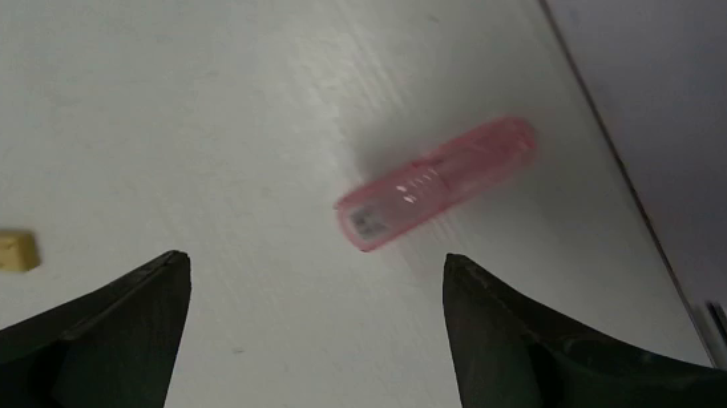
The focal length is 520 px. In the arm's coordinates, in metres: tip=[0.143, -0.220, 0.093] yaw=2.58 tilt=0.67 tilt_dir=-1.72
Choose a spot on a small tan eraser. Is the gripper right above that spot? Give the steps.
Small tan eraser: pixel (7, 249)
Where the gripper would land: (375, 199)
Error right in the image ≈ -0.216 m
Error up in the image ≈ -0.049 m
Image right, in the arm's axes = (cos(yaw), sin(yaw)) = (cos(2.58), sin(2.58)) = (-0.846, 0.533)
Image up, in the arm's axes = (-sin(yaw), cos(yaw)) = (-0.533, -0.846)
Move = error right × image right + error up × image up = -0.216 × (-0.846, 0.533) + (-0.049) × (-0.533, -0.846) = (0.209, -0.074) m
Goal = tip + move = (0.143, -0.220) + (0.209, -0.074) = (0.352, -0.294) m
Length of the move = √(0.209² + (-0.074)²) = 0.222 m
Lined up (within 0.02 m)? 0.222 ≥ 0.02, so no
